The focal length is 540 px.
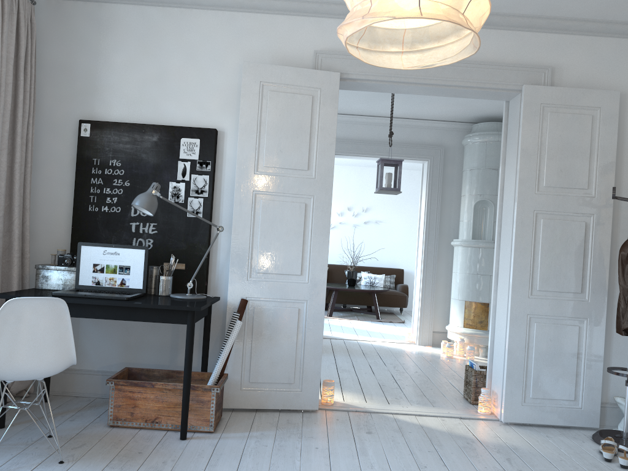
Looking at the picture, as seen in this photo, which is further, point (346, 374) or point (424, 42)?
point (346, 374)

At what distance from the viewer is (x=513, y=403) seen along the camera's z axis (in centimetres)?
373

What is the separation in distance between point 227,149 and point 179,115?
1.34ft

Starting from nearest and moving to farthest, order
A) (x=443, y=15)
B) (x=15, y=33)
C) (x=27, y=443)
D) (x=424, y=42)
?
1. (x=443, y=15)
2. (x=424, y=42)
3. (x=27, y=443)
4. (x=15, y=33)

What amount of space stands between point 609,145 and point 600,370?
155 centimetres

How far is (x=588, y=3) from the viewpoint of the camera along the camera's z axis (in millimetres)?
3507

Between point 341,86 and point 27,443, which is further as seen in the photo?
point 341,86

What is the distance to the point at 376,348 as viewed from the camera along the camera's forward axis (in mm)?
6366

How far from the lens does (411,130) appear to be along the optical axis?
686cm

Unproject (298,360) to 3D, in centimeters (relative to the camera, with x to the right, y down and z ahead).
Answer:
(-10, 79, 372)

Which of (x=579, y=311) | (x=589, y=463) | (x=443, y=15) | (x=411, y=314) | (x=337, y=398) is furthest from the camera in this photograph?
(x=411, y=314)

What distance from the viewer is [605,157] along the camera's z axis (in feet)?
12.3

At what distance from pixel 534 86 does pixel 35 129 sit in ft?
11.4

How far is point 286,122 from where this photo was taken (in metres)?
3.69

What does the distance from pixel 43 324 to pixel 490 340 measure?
3.04 metres

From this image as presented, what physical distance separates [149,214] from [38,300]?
102 centimetres

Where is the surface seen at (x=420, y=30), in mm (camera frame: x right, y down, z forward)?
(267, -539, 1363)

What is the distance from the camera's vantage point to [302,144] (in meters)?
3.71

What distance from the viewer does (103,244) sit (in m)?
3.41

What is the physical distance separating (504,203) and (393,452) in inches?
78.3

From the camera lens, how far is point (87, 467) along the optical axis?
8.62ft

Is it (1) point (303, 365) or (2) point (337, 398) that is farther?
(2) point (337, 398)

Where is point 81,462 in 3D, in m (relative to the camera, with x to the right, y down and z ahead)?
(-1.14, 1.07, 2.68)
